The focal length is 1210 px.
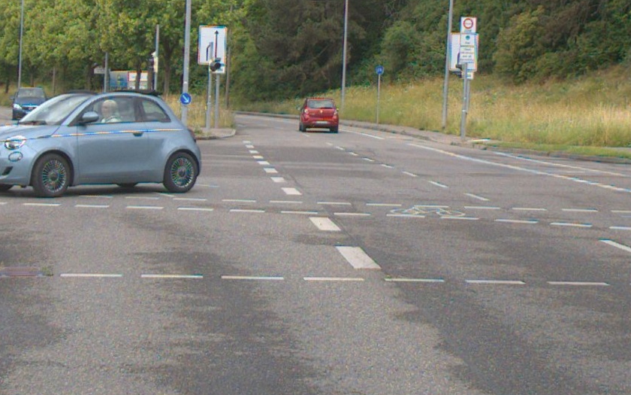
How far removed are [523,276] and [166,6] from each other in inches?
2041

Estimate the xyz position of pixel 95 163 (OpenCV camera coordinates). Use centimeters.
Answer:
(-325, -47, 1776)

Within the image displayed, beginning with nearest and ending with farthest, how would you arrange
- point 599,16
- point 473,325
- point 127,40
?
point 473,325, point 127,40, point 599,16

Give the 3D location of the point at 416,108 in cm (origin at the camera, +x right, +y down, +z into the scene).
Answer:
(535, -449, 6453)

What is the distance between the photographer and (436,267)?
434 inches

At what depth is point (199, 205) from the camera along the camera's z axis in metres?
16.7

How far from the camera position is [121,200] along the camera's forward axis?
17.1m

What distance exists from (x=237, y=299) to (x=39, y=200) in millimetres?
8641

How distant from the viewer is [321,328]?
808 centimetres

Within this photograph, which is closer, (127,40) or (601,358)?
(601,358)

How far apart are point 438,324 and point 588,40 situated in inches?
2436

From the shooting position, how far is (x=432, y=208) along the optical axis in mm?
16940

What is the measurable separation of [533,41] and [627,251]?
201ft

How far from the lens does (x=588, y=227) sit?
1485cm

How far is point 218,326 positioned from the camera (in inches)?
318

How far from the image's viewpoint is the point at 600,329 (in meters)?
8.33

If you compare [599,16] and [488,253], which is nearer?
[488,253]

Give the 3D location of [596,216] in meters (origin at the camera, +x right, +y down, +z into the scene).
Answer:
(3.75, 0.23, 16.52)

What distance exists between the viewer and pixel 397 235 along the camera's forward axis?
13.5 meters

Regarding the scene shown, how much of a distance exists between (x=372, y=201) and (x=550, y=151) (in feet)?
63.5

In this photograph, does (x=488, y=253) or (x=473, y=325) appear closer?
(x=473, y=325)

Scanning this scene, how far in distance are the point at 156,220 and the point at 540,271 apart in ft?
17.6

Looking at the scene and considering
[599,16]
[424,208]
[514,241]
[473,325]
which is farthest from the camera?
[599,16]
